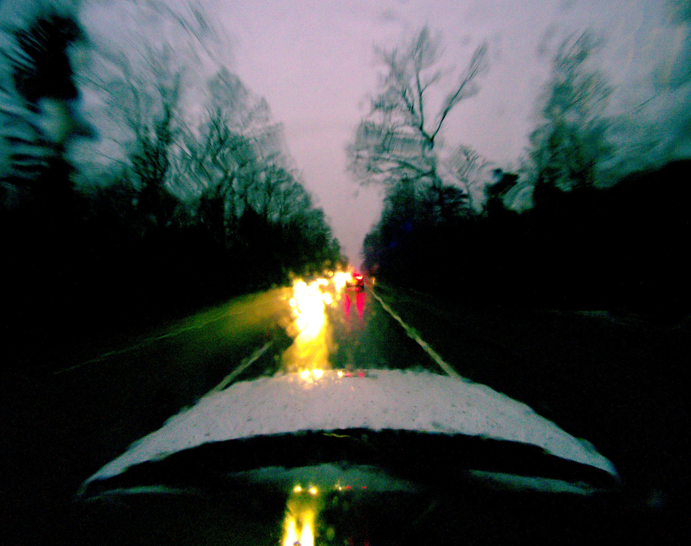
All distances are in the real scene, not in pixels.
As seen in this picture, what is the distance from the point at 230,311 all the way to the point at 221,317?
86.6 inches

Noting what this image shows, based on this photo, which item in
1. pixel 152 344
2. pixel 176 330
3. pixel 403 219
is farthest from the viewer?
pixel 403 219

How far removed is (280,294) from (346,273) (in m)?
5.66

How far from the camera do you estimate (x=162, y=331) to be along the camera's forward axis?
792 centimetres

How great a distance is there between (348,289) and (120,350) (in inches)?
658

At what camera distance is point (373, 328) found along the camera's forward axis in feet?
23.0

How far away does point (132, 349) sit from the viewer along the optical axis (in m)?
5.95

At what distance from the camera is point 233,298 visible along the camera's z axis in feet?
70.9

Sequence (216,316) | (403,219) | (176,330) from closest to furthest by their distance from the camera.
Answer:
(176,330), (216,316), (403,219)

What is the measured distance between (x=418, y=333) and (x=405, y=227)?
25498 mm

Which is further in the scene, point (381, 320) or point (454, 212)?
point (454, 212)

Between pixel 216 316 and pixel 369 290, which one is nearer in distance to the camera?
pixel 216 316

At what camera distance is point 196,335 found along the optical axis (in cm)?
695

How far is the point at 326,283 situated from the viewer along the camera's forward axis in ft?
76.9

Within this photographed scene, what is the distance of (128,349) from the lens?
588cm

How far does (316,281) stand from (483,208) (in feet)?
47.2

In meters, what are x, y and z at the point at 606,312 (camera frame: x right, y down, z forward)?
(8.91, 1.41, 8.99)

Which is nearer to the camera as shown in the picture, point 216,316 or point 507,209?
point 216,316

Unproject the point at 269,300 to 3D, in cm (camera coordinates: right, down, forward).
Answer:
(-504, 179, 1622)

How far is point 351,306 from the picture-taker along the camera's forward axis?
2144cm

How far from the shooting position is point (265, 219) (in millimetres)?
39520

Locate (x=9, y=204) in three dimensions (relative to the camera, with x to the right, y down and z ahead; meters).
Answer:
(-20.57, -3.99, 15.62)

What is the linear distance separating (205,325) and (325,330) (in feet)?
15.6
